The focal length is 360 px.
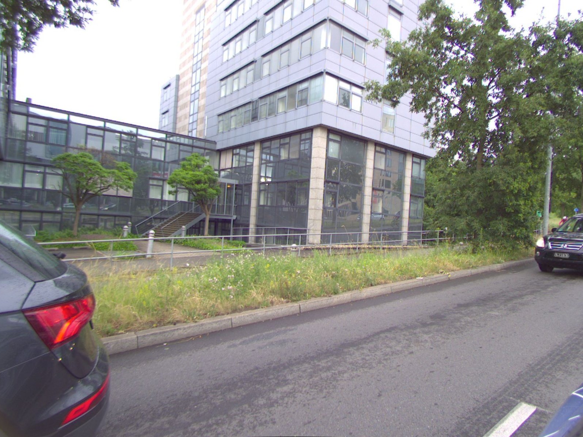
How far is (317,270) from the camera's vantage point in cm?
796

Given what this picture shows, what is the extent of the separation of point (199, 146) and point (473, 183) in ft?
87.1

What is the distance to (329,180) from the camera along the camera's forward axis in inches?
974

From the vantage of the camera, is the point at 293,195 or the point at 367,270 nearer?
the point at 367,270

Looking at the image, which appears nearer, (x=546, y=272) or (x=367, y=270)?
(x=367, y=270)

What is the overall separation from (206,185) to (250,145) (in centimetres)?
849

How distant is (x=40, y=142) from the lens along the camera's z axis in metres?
26.8

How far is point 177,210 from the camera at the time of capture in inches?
1309

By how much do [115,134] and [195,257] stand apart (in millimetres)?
19283

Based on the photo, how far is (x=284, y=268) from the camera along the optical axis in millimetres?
6939

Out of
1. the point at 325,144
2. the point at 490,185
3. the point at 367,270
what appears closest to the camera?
the point at 367,270

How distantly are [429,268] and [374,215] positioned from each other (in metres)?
19.3

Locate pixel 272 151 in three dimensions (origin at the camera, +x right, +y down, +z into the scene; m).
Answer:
(-1.65, -5.67, 31.81)

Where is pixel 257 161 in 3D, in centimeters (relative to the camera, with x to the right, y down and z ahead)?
(-279, -455, 2990)

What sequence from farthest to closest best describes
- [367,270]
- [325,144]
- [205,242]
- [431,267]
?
[325,144] → [205,242] → [431,267] → [367,270]

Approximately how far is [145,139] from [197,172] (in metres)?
9.42

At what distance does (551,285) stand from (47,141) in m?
31.4

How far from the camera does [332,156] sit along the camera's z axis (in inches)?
978

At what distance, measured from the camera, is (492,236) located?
40.2 feet

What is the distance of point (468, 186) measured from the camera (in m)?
13.0

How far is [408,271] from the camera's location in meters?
8.35

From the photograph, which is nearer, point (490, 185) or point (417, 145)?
point (490, 185)

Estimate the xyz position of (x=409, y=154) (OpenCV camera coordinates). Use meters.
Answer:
(9.89, -5.15, 30.12)
